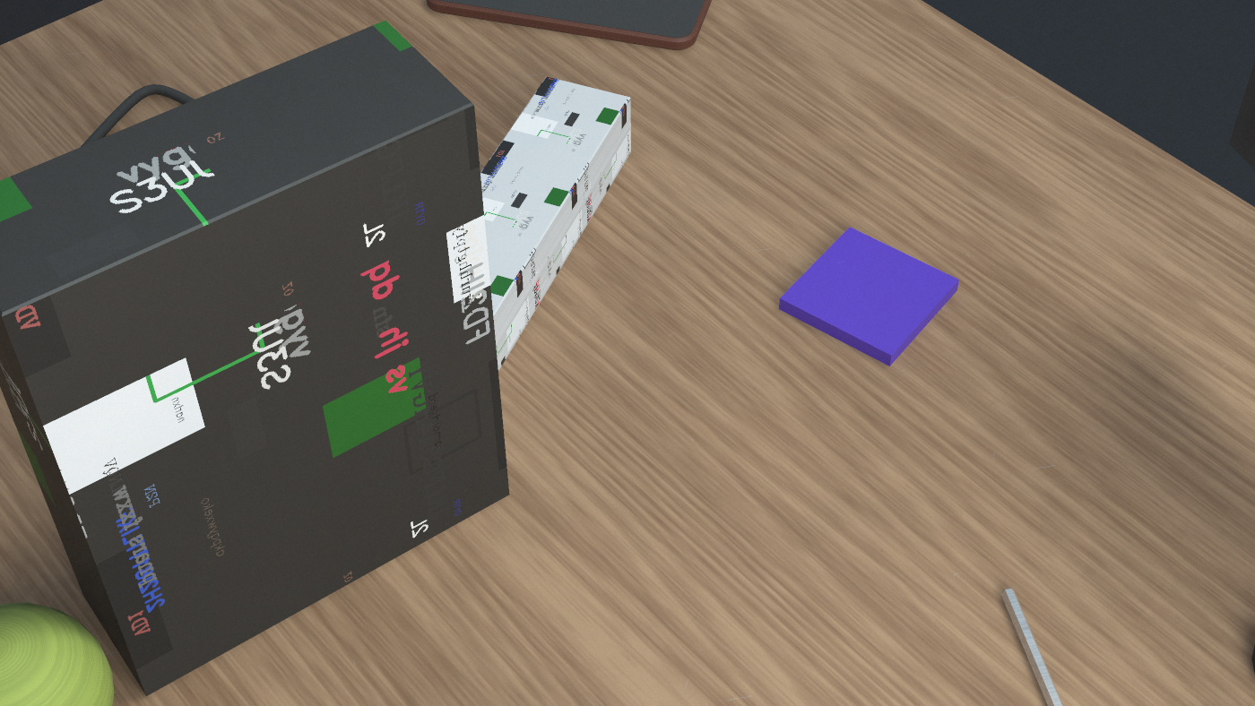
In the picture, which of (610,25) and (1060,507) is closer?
(1060,507)

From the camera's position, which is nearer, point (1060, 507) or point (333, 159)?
point (333, 159)

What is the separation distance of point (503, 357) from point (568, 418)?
1.77 inches

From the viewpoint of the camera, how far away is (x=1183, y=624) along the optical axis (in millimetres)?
711

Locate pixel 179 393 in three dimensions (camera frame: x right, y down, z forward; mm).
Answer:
(-151, 14, 602)

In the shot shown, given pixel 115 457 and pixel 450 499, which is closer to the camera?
pixel 115 457

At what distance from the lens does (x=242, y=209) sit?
0.568m

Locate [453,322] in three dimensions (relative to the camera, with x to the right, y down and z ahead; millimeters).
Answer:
(-65, -12, 665)

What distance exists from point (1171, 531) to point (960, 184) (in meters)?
0.225

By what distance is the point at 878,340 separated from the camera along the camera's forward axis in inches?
31.82

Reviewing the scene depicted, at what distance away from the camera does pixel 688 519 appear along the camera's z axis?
29.49 inches

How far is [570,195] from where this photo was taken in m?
0.835

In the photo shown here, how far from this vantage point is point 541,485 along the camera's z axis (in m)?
0.762

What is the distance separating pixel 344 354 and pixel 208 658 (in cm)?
14.8

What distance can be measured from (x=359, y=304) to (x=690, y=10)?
1.340ft

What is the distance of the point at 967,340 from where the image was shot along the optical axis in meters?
0.818

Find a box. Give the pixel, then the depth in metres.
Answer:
(255, 345), 0.609 metres

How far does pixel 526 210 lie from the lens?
0.825 m
